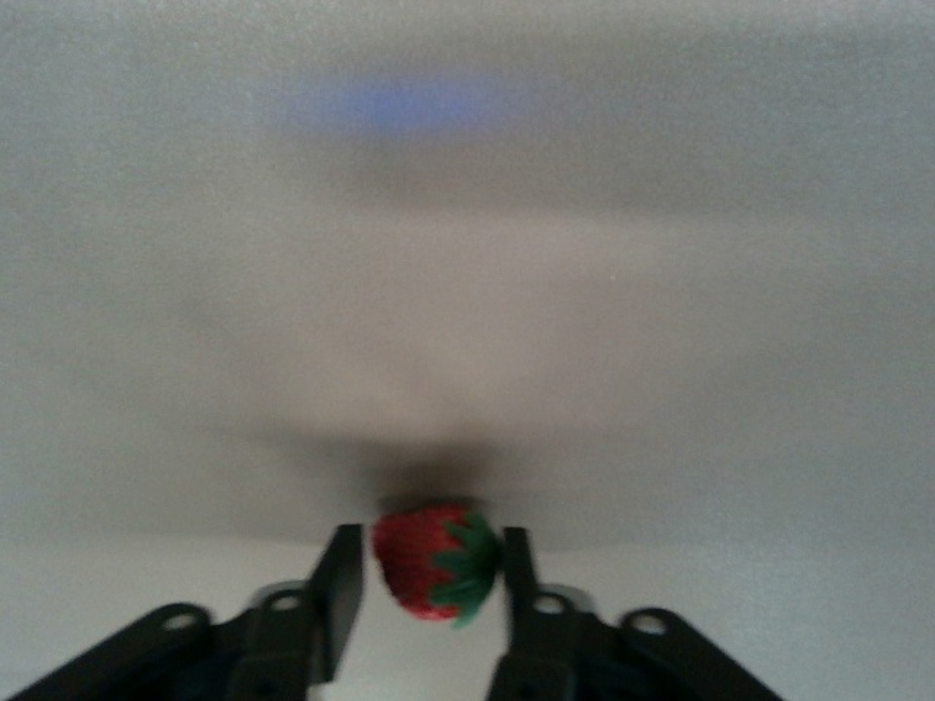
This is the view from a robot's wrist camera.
the end berry at (431, 562) span across - 3.0 centimeters
